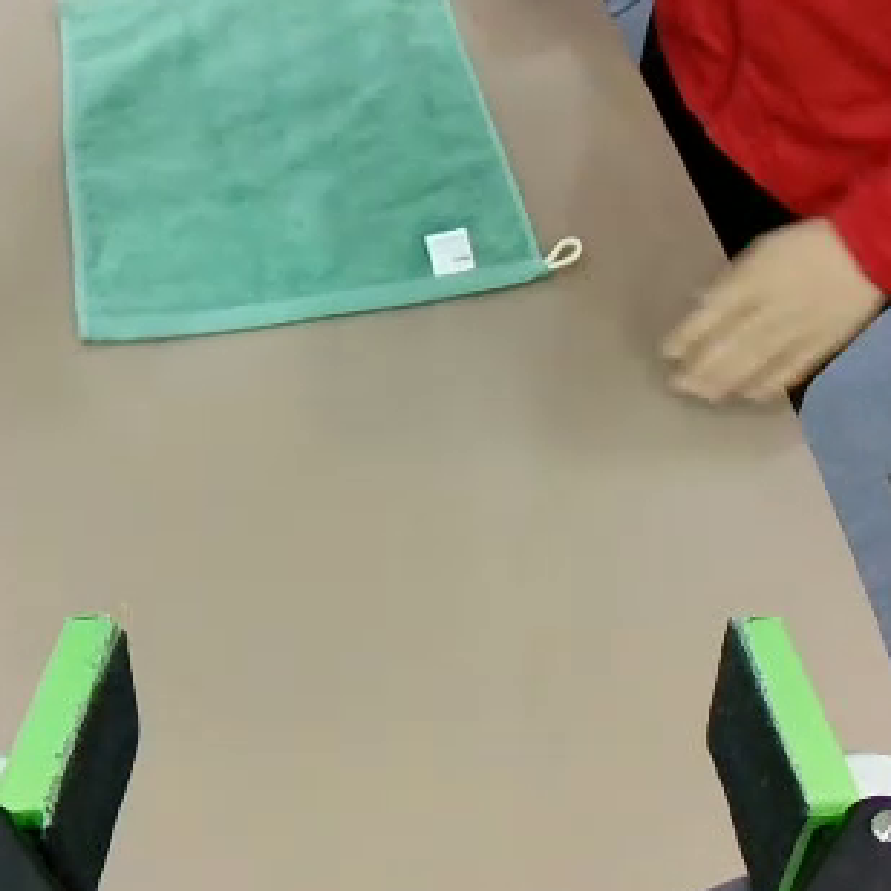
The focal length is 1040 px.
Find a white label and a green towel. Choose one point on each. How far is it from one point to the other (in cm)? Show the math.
White label: at (448, 249), depth: about 76.7 cm
Green towel: at (275, 128), depth: about 79.9 cm
Difference across the image: about 16.7 cm
Depth difference = 79.9 - 76.7 = 3.2 cm
Total distance = sqrt(difference across the image^2 + depth difference^2) = sqrt(16.7^2 + 3.2^2) = 17.0 cm
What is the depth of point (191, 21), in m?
0.840
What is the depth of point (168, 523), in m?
0.659
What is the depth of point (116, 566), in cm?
64.4
